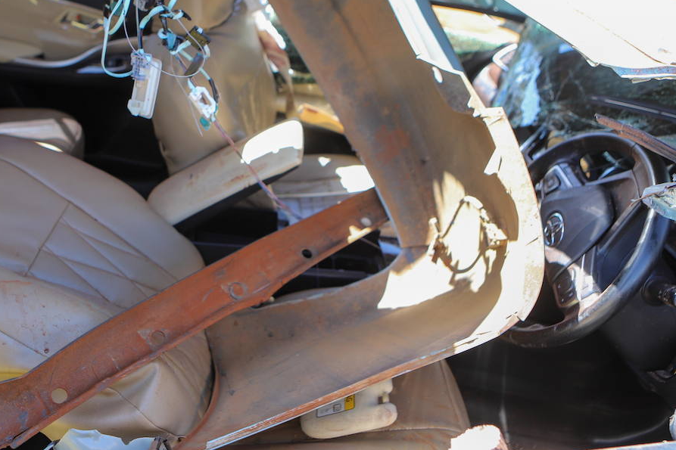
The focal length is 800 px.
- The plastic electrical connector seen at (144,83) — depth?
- Around 1.32 m.
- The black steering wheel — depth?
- Around 1.26 m.
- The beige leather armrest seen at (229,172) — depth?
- Around 1.56 m.
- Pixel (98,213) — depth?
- Around 1.42 m.
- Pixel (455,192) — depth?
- Around 1.34 m.
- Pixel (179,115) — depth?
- Around 1.67 m.
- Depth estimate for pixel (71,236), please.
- Around 1.36 m.
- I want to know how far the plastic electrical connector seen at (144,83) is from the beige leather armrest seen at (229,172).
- Around 0.31 m.
